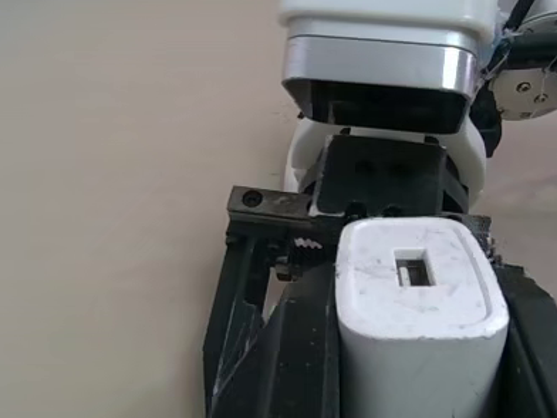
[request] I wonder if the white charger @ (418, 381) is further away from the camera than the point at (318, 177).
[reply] No.
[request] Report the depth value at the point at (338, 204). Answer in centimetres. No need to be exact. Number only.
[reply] 16
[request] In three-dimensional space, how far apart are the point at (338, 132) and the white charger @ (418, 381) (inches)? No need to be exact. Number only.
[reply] 5
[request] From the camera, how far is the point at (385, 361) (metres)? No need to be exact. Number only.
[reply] 0.07
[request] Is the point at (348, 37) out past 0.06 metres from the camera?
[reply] Yes.
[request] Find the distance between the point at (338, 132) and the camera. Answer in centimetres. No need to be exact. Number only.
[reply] 18
